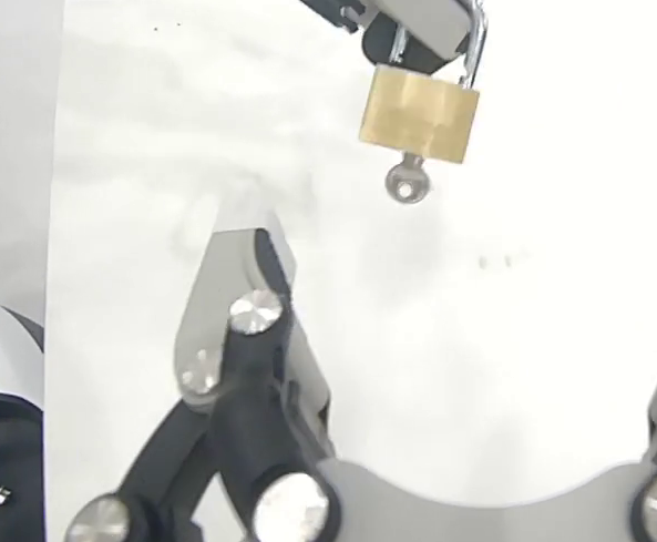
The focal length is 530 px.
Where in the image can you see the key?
(402, 181)

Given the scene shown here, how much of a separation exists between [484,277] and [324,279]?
0.100m

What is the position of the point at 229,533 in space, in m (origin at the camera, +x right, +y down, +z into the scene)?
(-0.045, 0.127, 0.303)

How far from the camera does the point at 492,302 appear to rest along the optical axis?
12.81 inches

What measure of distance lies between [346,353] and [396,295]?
1.74 inches

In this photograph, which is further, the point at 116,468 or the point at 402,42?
the point at 116,468

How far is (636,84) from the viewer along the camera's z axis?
1.233ft

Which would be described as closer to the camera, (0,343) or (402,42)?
(402,42)

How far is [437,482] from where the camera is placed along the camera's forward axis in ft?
0.974

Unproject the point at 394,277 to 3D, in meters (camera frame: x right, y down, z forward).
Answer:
(0.043, 0.004, 0.339)

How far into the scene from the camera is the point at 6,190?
128.2 cm

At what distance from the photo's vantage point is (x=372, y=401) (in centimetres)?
31.5

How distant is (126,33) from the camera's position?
0.433 m

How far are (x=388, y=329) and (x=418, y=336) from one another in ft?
0.060

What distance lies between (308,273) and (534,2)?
314mm

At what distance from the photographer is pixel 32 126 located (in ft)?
4.396

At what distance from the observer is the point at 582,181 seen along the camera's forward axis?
1.144ft

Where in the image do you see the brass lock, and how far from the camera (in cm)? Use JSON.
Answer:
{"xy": [421, 113], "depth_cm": 20.3}

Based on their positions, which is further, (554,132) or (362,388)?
(554,132)
